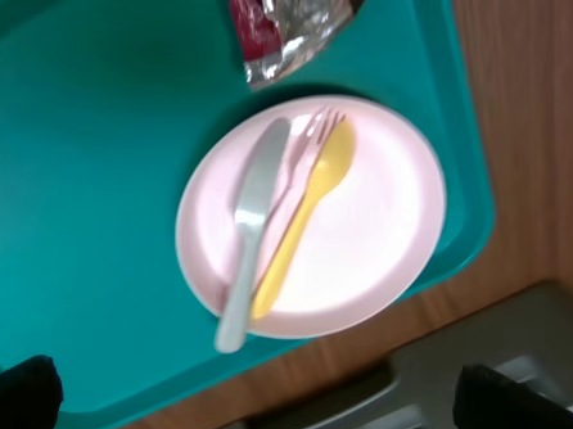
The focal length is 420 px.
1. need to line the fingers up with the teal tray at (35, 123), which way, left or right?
left
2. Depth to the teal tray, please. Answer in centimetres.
24.9
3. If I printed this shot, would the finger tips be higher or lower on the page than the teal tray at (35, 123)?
lower
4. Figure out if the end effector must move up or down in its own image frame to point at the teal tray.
up
